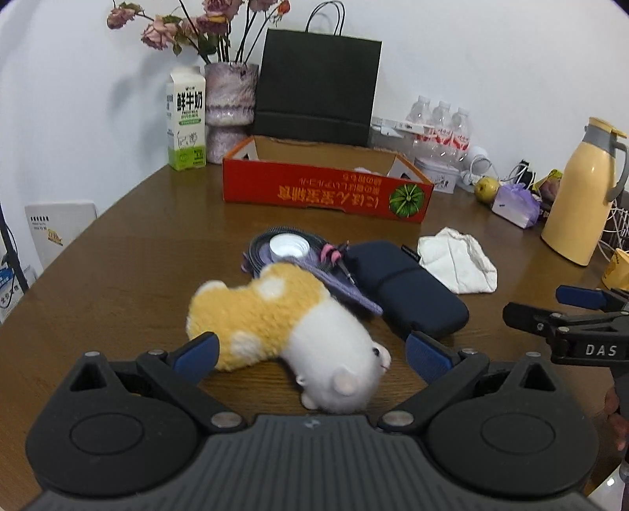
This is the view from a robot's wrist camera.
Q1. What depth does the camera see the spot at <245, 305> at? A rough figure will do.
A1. ~18cm

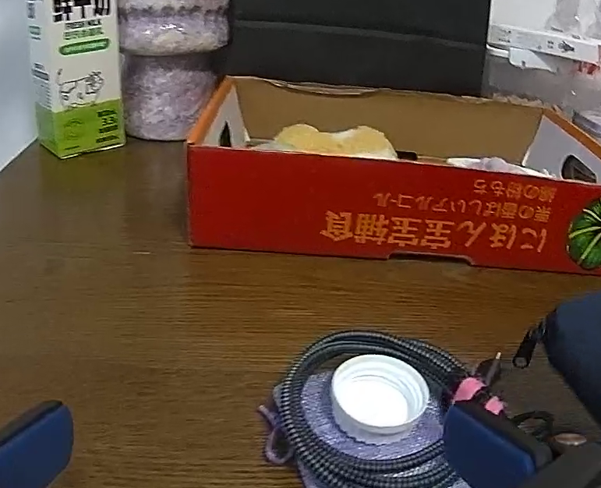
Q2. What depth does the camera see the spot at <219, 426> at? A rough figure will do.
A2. ~24cm

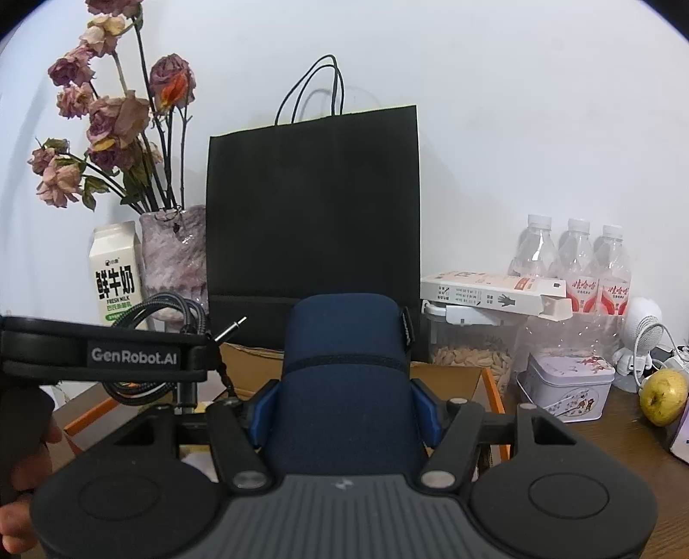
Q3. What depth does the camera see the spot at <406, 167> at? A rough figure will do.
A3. ~29cm

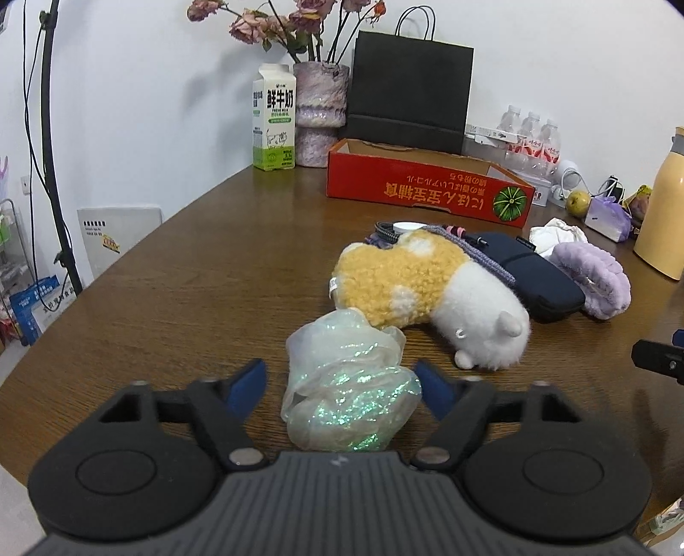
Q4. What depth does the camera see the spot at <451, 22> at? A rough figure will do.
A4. ~55cm

